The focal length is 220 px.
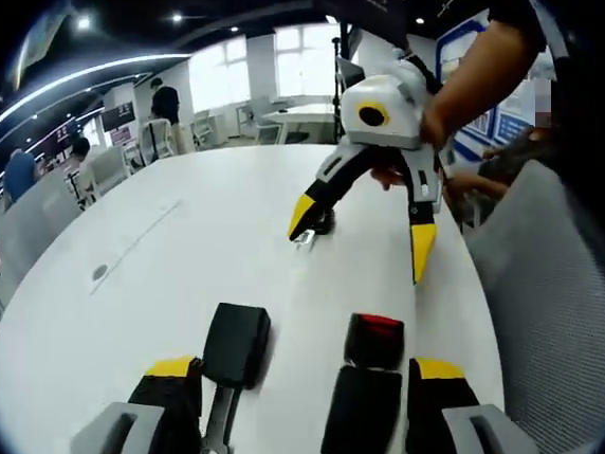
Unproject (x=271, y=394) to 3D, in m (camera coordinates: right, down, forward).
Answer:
(-0.026, 0.136, 0.145)

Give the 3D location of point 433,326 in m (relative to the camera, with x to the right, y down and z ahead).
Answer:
(0.135, 0.098, 0.184)

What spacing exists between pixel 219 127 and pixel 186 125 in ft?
3.374

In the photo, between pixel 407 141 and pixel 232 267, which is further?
pixel 232 267

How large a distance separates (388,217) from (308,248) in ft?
0.494

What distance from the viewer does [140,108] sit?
10.078 feet

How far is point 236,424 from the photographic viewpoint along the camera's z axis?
0.120 m

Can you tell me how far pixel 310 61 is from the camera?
3.304 metres

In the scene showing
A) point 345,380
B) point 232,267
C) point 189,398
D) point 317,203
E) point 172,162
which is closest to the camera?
point 189,398

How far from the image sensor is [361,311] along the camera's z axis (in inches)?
8.24

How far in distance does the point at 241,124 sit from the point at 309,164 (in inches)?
165.76

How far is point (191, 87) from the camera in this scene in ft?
12.665

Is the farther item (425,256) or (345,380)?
(425,256)

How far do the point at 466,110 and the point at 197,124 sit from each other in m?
4.147

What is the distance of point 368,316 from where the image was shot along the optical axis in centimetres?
17.4

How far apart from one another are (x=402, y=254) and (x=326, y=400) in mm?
205

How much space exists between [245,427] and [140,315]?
0.187 metres

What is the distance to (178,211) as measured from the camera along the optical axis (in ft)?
1.357

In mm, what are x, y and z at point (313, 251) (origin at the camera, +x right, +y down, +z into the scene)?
(15, 32, 289)

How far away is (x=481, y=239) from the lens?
0.265 metres

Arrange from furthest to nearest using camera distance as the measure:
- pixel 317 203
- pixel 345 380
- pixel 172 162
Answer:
pixel 172 162 > pixel 317 203 > pixel 345 380

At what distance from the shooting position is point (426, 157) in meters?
0.185

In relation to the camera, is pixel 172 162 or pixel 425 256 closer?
pixel 425 256
